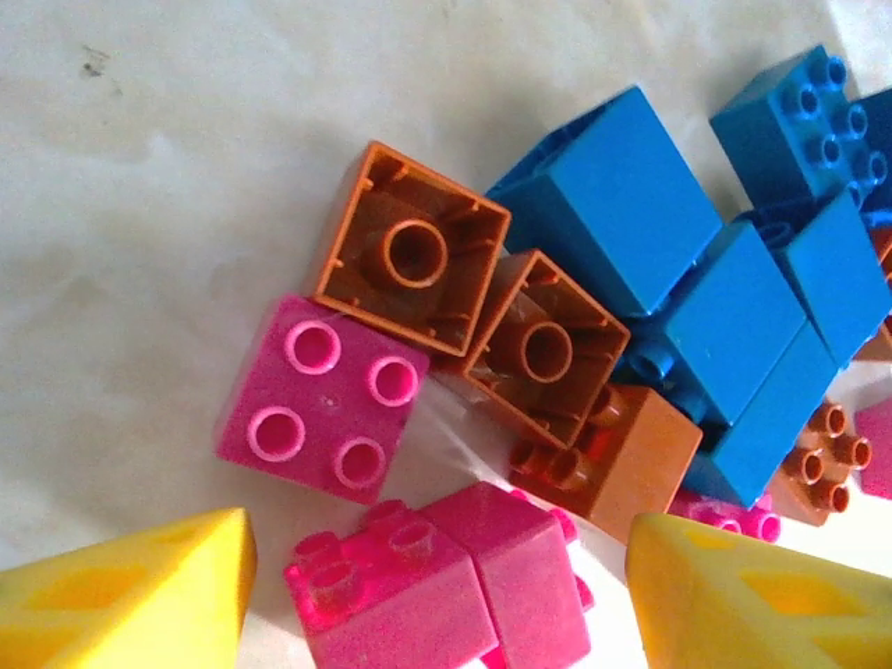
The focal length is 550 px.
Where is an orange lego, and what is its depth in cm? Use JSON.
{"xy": [547, 344], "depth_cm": 12.2}
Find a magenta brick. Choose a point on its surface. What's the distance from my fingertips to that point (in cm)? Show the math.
Where the fingertips would meet: pixel (441, 539), depth ≈ 9.4 cm
Magenta brick: pixel (324, 400), depth ≈ 10.0 cm
Forward = object depth - fingertip depth = 10.0 - 9.4 = 0.6 cm
Right of the fingertips ≈ -2.1 cm
Down from the fingertips ≈ -2.3 cm
Total distance = sqrt(forward^2 + right^2 + down^2) = sqrt(0.6^2 + (-2.1)^2 + (-2.3)^2) = 3.2 cm
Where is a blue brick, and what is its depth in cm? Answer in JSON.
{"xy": [605, 194], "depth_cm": 11.2}
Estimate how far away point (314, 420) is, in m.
0.099
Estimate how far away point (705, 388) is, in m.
0.124
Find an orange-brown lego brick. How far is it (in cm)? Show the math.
Pixel: (623, 470)
Edges: (573, 511), (641, 386)
Size in pixels = sqrt((641 - 573)^2 + (511 - 386)^2) = 142 px
Actual size ≈ 3.0 cm
Distance from the camera = focal length * actual size / size in pixels = 550 * 3.0 / 142 = 11.6 cm
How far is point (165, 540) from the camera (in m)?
0.078
